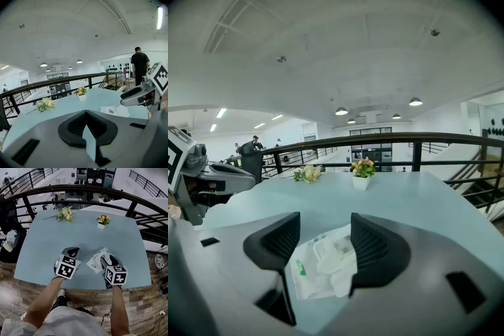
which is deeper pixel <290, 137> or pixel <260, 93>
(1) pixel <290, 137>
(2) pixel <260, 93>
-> 1
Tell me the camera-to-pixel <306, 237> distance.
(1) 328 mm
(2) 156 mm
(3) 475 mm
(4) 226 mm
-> 4
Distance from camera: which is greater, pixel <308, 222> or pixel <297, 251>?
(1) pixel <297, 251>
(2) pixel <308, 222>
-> 2
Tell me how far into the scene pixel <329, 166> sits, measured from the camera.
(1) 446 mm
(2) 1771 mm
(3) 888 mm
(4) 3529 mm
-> 3
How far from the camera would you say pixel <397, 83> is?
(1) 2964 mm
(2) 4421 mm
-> 1
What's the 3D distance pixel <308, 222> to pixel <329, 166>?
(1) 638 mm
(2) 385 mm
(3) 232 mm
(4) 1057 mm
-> 1
